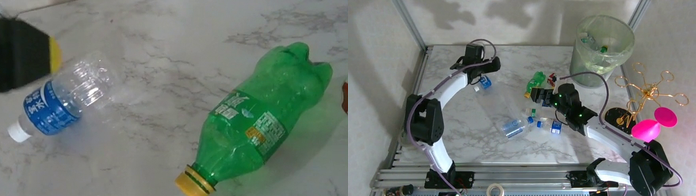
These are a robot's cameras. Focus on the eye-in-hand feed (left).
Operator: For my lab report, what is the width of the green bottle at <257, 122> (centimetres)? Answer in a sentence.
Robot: In reality, the green bottle at <257, 122> is 6.0 centimetres wide.
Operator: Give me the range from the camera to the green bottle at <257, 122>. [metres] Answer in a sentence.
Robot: The z-distance from the camera to the green bottle at <257, 122> is 0.244 metres.
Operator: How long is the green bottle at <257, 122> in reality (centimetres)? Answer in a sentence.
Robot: In the real world, the longest dimension of the green bottle at <257, 122> is about 15.0 centimetres.
